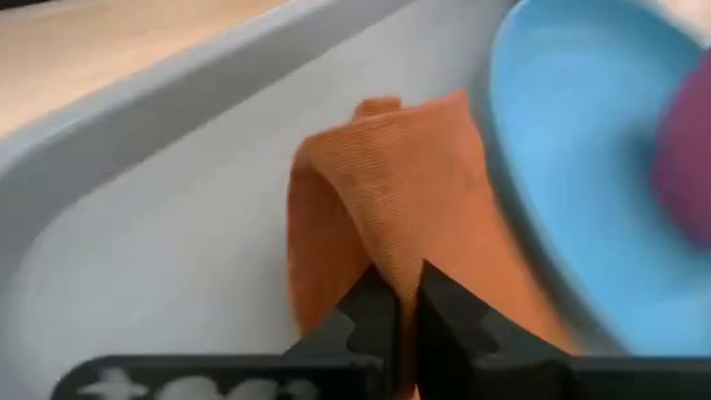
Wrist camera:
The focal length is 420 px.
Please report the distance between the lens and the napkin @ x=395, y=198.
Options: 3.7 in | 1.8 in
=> 3.7 in
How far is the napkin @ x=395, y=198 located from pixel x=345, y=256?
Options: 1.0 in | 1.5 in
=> 1.0 in
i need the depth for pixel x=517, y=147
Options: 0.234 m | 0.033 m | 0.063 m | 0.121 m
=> 0.234 m
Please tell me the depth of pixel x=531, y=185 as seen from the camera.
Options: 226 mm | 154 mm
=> 226 mm
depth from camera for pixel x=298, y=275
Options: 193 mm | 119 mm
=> 119 mm
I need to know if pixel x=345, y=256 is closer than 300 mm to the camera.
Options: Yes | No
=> Yes
